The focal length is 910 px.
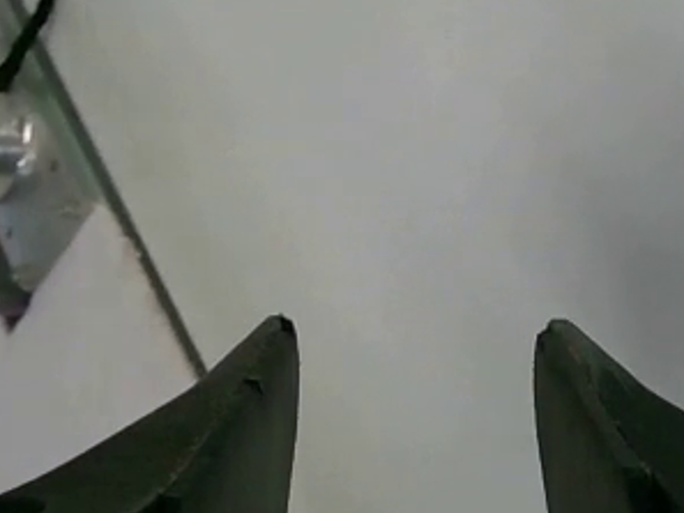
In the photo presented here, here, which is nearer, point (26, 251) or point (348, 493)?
point (348, 493)

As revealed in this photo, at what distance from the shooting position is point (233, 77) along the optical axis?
0.431m

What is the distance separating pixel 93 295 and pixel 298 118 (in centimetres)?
17.2

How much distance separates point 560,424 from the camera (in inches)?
4.76

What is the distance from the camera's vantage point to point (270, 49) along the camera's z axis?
0.414 m

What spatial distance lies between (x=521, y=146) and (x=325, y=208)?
100 mm

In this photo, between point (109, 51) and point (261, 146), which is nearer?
point (261, 146)

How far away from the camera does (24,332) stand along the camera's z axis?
55.2 centimetres

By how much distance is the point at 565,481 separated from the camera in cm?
11.7

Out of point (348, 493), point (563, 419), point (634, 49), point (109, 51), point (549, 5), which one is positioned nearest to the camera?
point (563, 419)

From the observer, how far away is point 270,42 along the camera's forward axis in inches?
16.29

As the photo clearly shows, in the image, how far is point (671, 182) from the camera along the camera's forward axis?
11.57 inches

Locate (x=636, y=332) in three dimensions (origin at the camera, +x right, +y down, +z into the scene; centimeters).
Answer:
(10.1, 2.6, 30.5)

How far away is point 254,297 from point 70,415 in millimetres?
161

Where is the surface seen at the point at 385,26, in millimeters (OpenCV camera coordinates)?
(18, -95, 370)

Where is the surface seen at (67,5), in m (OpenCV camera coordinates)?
(-0.153, -0.141, 0.517)

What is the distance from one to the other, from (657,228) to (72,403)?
1.150 feet

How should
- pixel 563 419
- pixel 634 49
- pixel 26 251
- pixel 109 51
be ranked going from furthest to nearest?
1. pixel 26 251
2. pixel 109 51
3. pixel 634 49
4. pixel 563 419

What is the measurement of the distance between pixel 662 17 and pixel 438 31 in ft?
0.304

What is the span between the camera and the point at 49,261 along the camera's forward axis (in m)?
0.528

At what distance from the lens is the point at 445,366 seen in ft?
1.178

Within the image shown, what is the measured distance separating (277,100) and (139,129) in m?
0.101

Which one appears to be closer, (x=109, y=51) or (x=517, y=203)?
(x=517, y=203)
